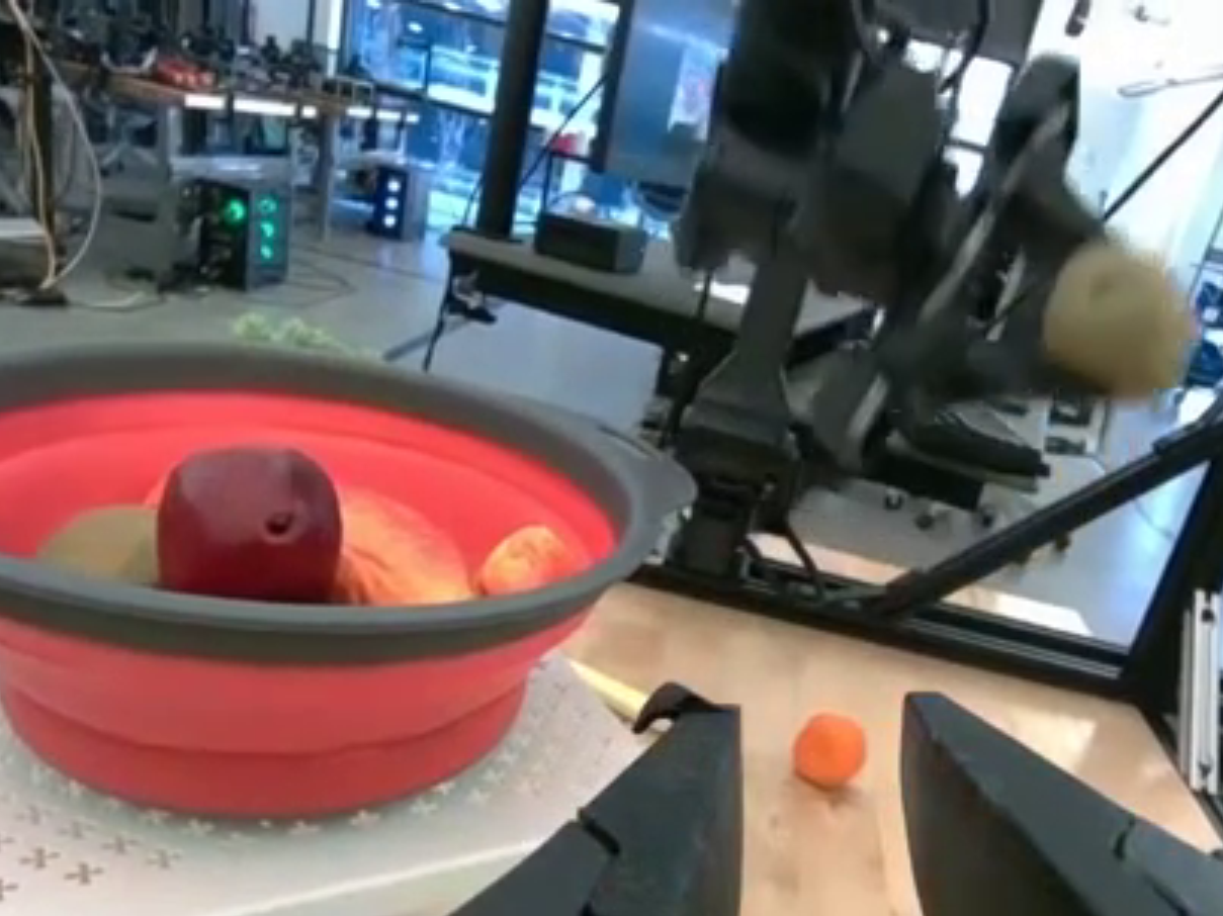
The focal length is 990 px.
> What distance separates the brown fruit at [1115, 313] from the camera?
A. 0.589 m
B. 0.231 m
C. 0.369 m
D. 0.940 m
C.
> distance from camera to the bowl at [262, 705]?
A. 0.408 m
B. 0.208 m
B.
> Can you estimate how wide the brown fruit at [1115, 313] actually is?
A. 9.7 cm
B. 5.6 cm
B.
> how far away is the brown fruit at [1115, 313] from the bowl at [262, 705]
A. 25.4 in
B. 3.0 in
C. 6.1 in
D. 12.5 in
D.
